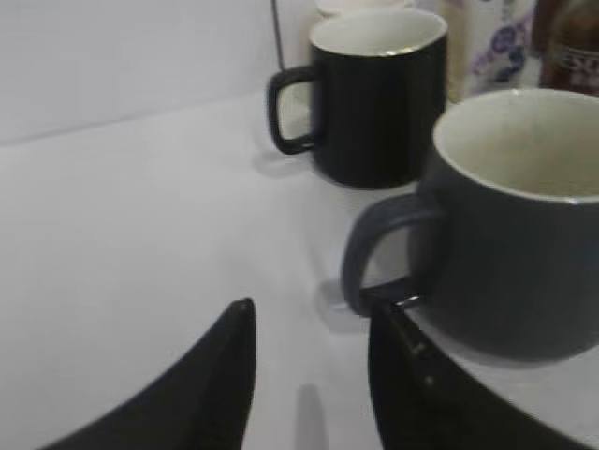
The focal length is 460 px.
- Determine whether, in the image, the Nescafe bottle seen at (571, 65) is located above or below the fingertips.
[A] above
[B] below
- [A] above
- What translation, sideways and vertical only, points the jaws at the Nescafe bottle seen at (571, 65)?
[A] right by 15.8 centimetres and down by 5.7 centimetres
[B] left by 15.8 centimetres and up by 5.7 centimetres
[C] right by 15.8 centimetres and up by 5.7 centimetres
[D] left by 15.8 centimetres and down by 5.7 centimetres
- [C] right by 15.8 centimetres and up by 5.7 centimetres
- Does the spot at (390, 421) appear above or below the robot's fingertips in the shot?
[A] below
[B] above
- [A] below
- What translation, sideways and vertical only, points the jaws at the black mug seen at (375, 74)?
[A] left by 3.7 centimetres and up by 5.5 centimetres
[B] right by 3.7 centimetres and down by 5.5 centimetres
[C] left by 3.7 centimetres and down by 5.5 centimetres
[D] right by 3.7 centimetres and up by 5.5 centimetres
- [D] right by 3.7 centimetres and up by 5.5 centimetres
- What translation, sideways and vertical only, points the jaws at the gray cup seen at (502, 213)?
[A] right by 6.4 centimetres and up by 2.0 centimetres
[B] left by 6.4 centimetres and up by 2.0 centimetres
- [A] right by 6.4 centimetres and up by 2.0 centimetres
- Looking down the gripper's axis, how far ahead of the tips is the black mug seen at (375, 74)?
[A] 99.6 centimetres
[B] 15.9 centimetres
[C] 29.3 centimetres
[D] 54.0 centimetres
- [B] 15.9 centimetres
